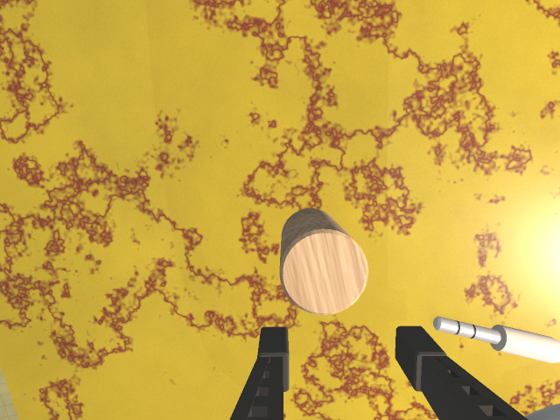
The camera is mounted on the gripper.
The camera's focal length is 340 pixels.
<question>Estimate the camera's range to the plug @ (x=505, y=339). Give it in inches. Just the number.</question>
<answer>6</answer>
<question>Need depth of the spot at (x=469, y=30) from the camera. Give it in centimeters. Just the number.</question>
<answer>15</answer>
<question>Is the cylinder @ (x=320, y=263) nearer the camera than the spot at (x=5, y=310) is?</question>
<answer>Yes</answer>
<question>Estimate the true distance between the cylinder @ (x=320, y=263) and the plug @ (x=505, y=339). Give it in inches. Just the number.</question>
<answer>4</answer>
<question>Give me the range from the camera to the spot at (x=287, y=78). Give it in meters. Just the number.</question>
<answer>0.15</answer>
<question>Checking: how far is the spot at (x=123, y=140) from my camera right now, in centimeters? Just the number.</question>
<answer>15</answer>
